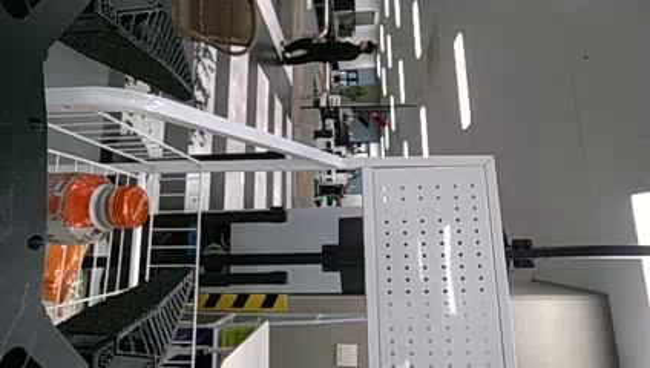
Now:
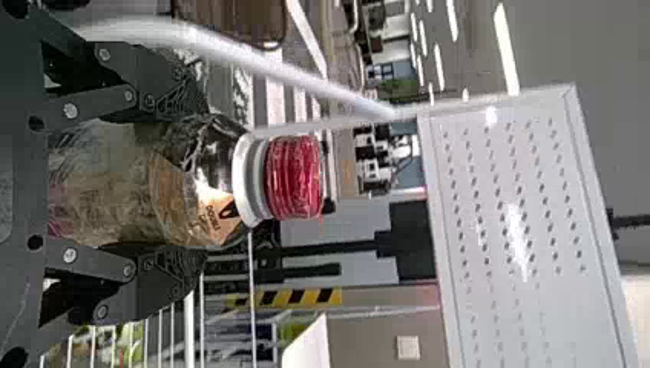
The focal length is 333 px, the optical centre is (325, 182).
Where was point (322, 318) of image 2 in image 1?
[265, 325]
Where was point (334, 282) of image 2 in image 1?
[280, 289]
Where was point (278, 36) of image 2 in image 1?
[246, 41]
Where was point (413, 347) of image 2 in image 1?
[351, 354]
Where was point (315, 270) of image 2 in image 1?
[261, 277]
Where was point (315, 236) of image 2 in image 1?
[265, 242]
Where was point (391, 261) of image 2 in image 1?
[336, 274]
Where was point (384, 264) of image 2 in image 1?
[329, 276]
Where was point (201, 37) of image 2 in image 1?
[166, 108]
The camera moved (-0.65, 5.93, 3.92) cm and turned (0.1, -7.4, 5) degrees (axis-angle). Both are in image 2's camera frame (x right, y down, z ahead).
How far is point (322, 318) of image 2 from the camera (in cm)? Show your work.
Match in image 1: (265, 325)
Lens distortion: small
Without the rotation = (265, 325) rotated by (-0.1, 7.4, -5) degrees = (321, 327)
Shift in y = 327 − 318 = 9 px, too small to triangulate
Depth by eye ≈ 154.2 cm
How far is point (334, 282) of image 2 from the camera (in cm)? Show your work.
Match in image 1: (280, 289)
Lens distortion: small
Without the rotation = (280, 289) rotated by (-0.1, 7.4, -5) degrees = (333, 290)
Shift in y = 290 − 282 = 8 px, too small to triangulate
Depth by eye ≈ 208.8 cm
